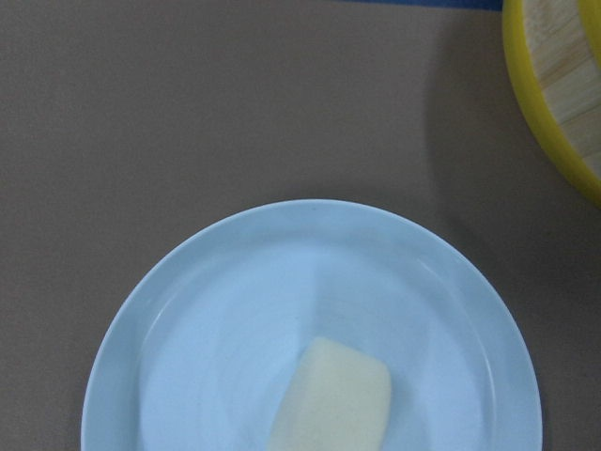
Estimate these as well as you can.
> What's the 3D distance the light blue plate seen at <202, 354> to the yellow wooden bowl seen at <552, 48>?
Approximately 201mm.
